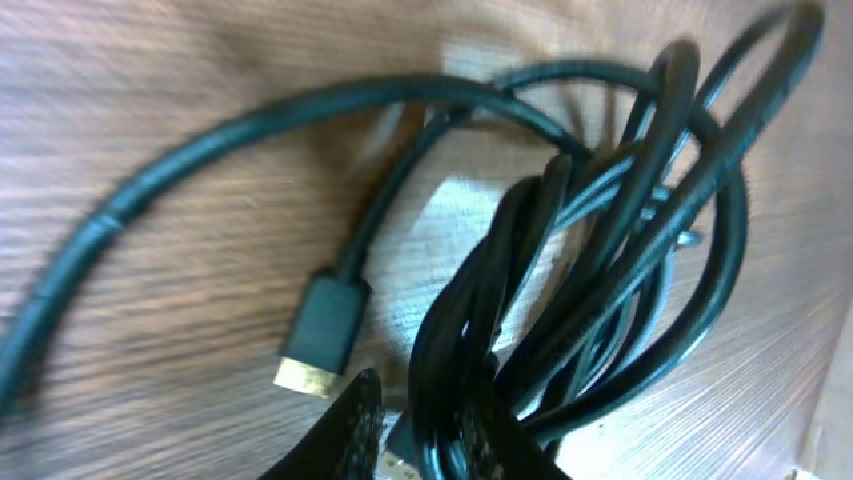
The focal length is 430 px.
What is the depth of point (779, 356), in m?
0.390
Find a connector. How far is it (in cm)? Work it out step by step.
Position in the image: (317, 346)
Edge pixels: (301, 390), (341, 280)
Size in pixels = sqrt((341 - 301)^2 + (390 - 280)^2) = 117 px
Physical size: about 2.9 cm
Depth = focal length * physical size / size in pixels = 430 * 2.9 / 117 = 10.7 cm
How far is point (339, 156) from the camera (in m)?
0.101
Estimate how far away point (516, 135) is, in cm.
13.3
